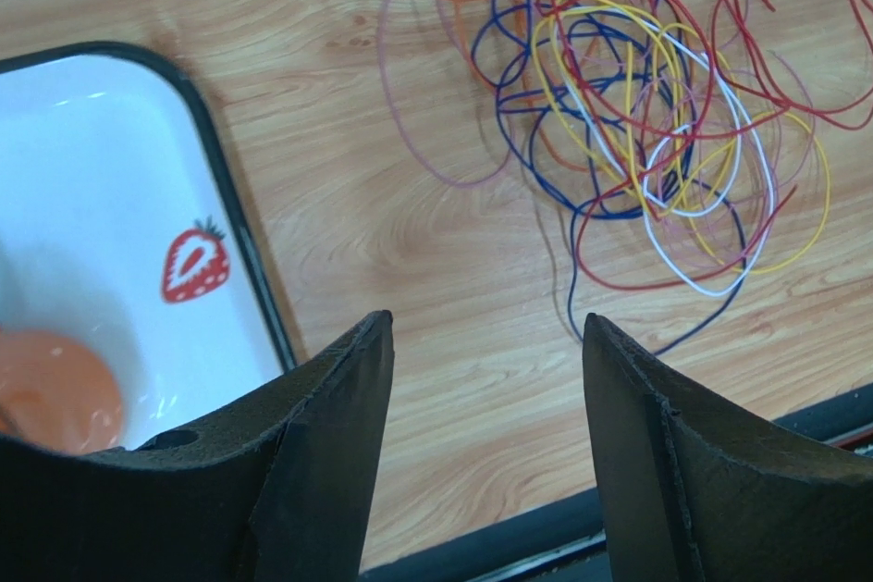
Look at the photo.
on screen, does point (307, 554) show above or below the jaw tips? Below
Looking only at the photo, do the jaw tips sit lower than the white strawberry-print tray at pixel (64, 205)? Yes
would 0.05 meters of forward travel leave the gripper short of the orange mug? No
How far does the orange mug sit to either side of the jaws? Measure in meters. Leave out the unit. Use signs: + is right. -0.174
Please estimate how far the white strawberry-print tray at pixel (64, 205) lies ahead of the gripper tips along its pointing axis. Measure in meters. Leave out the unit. 0.111
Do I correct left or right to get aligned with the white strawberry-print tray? left
